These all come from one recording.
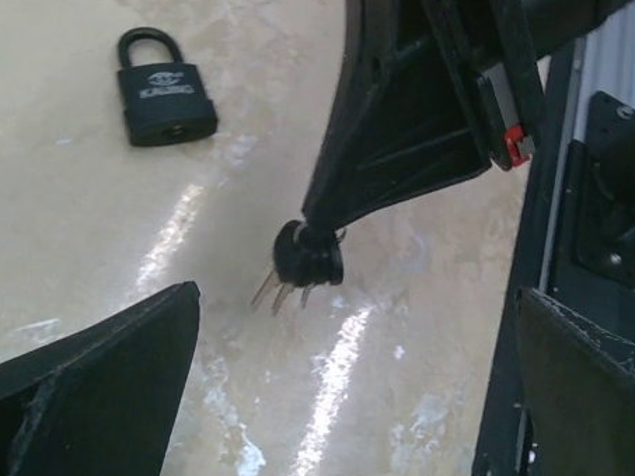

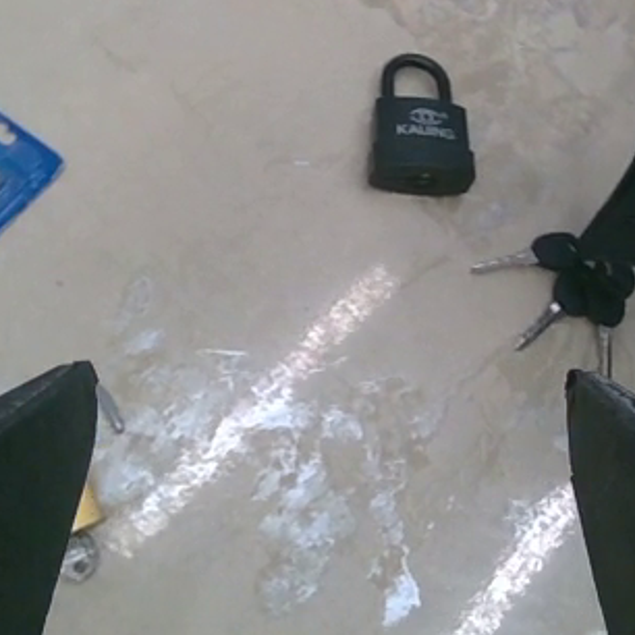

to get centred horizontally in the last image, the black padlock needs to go left.
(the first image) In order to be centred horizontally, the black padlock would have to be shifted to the right.
